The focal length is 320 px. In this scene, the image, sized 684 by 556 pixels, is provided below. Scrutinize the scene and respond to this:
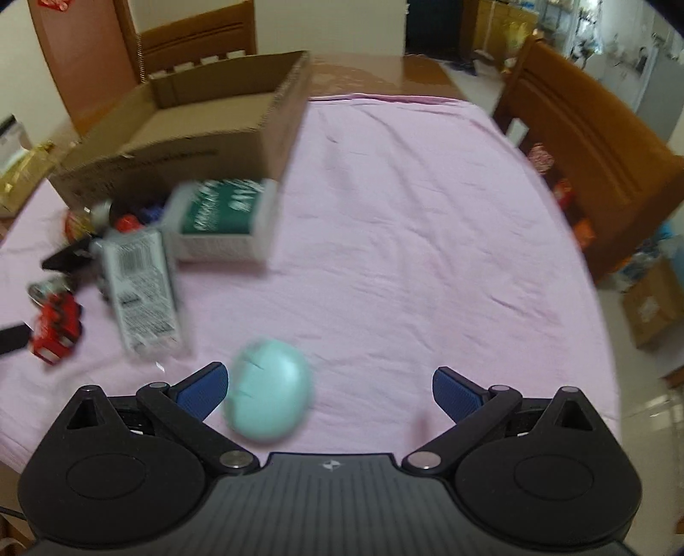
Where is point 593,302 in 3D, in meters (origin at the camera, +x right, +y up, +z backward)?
(0.212, -0.007, -0.195)

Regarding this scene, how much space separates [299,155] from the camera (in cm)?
30.1

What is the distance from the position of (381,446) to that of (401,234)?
0.15m

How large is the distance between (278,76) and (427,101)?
207 mm

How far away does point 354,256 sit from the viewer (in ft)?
0.75

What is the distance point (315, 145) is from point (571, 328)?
0.962ft

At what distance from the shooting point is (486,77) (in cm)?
235.2

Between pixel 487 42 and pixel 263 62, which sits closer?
pixel 263 62

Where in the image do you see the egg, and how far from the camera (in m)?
(269, 402), 0.155 m

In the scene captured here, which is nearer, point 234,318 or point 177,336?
point 177,336

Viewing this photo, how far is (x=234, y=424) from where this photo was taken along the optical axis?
157 millimetres

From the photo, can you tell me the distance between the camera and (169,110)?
37.9 centimetres

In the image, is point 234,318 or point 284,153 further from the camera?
point 284,153

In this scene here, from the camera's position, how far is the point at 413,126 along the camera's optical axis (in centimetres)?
32.3

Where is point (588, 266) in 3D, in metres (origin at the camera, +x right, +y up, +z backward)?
(0.283, 0.030, -0.268)

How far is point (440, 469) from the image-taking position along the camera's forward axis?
0.06 meters

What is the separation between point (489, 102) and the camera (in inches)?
78.77

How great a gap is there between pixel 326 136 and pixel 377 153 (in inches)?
2.54
